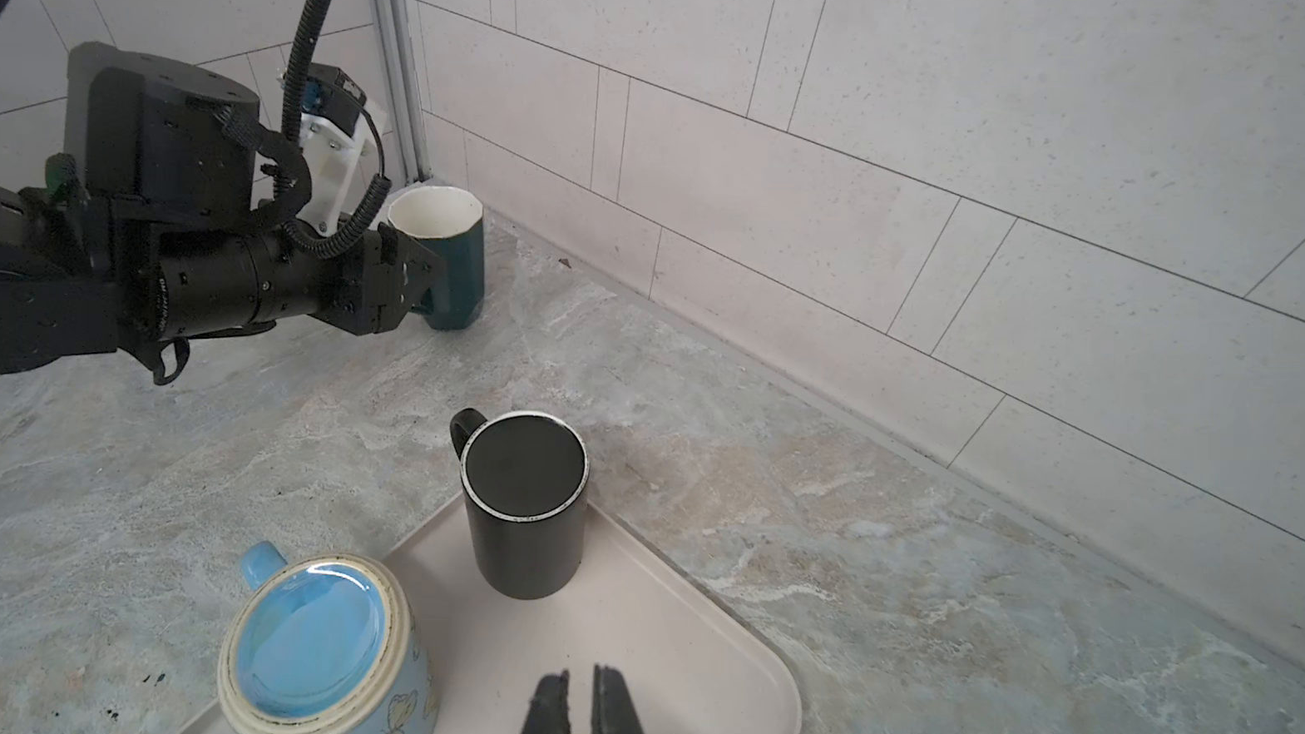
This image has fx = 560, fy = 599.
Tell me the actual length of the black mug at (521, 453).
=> 11.8 cm
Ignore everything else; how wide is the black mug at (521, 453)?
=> 7.2 cm
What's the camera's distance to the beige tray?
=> 38.5 cm
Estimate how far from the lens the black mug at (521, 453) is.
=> 35.6 cm
